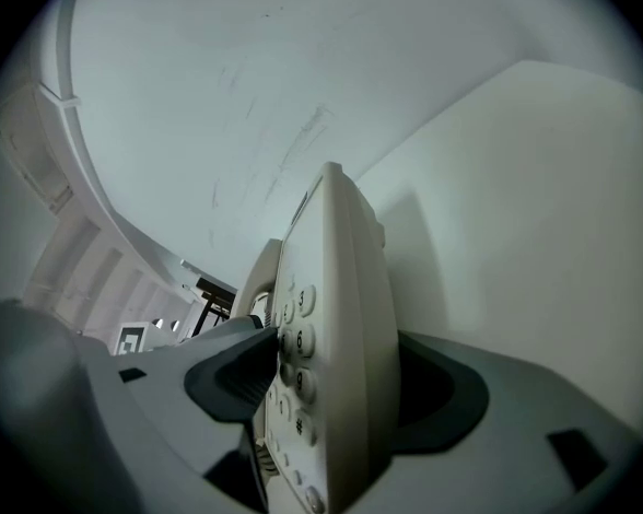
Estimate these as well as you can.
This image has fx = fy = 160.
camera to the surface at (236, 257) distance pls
0.822 m

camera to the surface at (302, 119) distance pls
0.251 m

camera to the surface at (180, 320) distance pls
4.165 m

